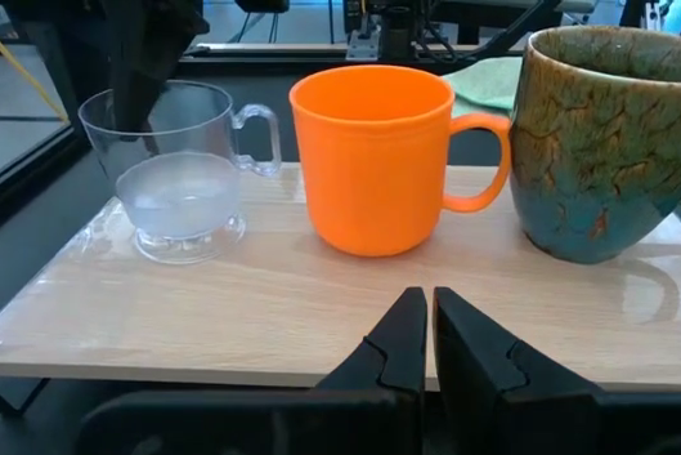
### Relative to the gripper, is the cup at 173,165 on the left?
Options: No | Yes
Yes

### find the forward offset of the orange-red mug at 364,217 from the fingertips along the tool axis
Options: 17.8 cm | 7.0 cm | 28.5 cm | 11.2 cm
11.2 cm

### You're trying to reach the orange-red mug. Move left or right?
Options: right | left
left

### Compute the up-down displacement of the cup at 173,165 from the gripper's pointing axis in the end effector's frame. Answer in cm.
1.5 cm up

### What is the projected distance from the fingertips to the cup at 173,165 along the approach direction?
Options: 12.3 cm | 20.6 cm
12.3 cm

